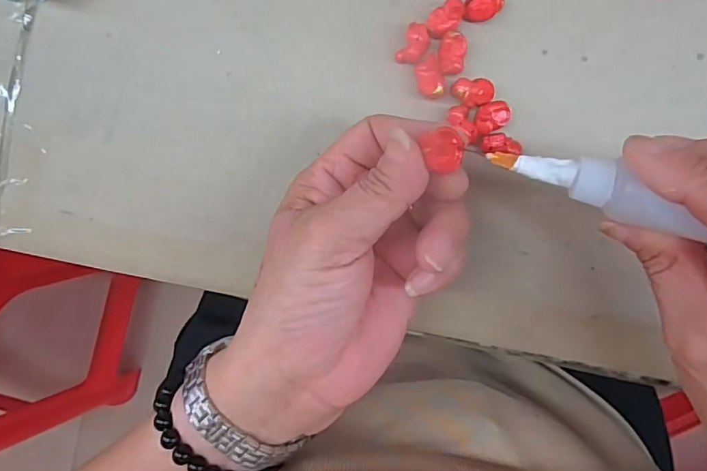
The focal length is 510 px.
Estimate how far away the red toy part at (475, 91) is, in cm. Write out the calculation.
Endpoints: (450, 92), (494, 92)
Real size ≈ 2.2 cm
Apparent size = 494 − 450 = 44 px
Distance from the camera = focal length × real size ÷ apparent size = 510 × 2.2 ÷ 44 = 25.5 cm
